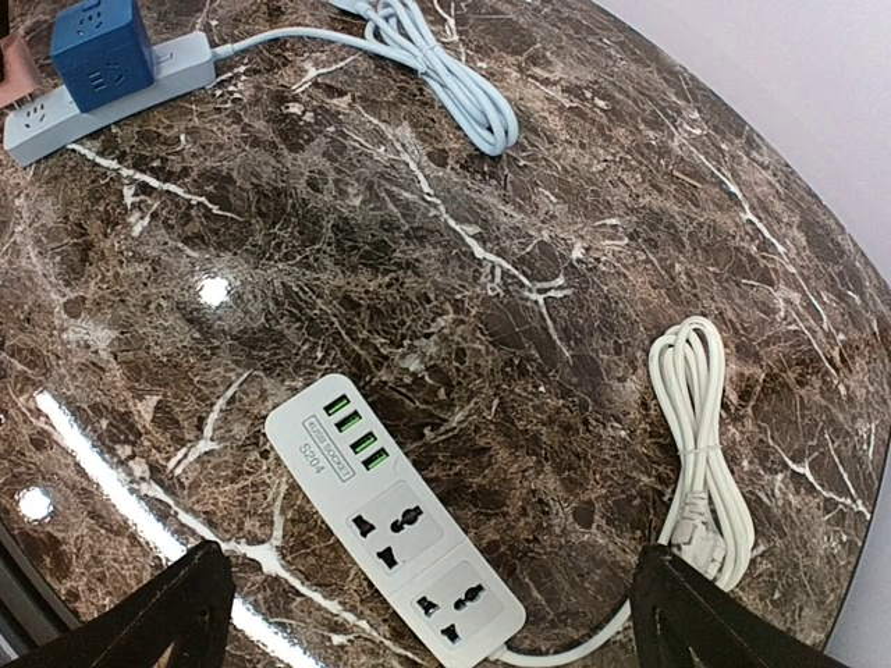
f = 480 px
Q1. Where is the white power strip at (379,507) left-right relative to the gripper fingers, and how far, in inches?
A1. The off-center distance of the white power strip at (379,507) from the gripper centerline is 1.0 in left.

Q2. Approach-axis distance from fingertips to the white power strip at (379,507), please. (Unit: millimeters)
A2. Depth-wise, along the approach, the white power strip at (379,507) lies in front of the fingers by 93 mm.

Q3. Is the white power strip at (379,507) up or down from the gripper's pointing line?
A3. In the tool frame, the vertical direction toward the white power strip at (379,507) is down.

